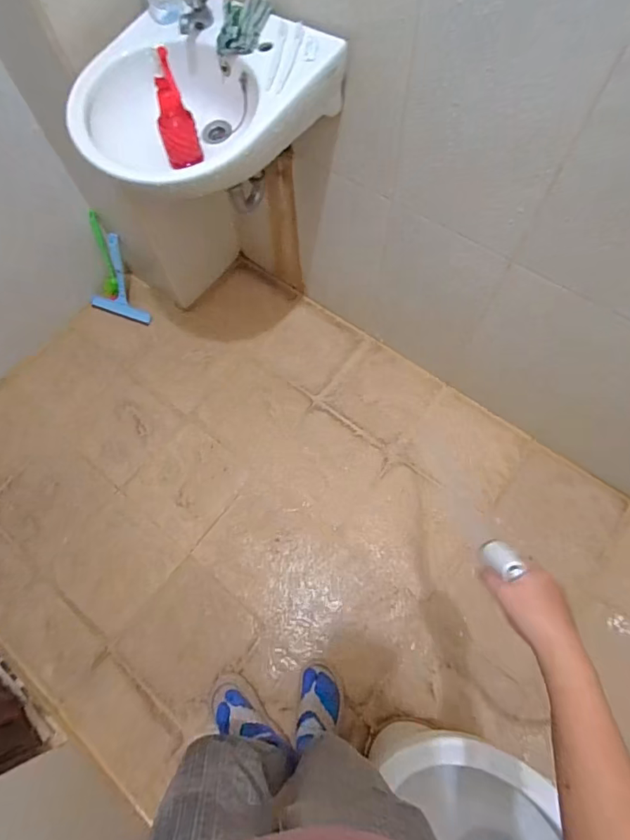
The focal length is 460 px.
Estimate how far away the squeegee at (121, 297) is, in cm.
155.6
